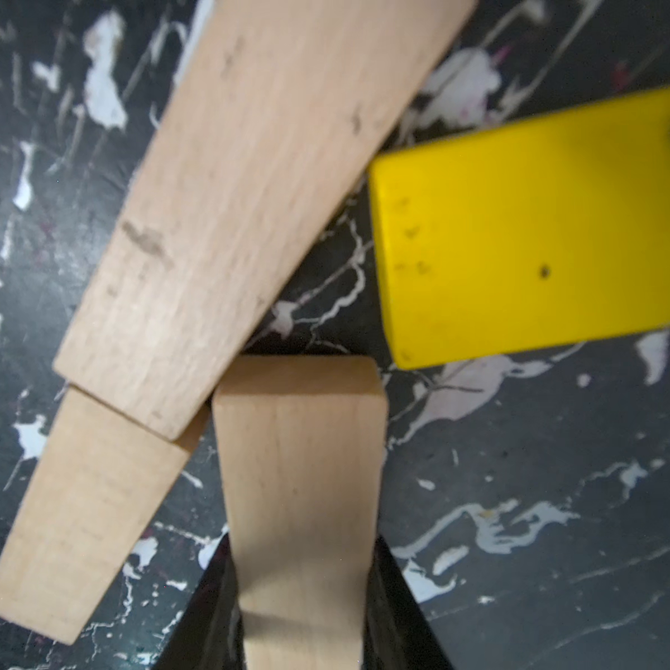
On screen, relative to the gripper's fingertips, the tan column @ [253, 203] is higher.
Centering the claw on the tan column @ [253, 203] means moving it 0.01 metres to the left and 0.08 metres up.
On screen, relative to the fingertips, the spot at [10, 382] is higher.
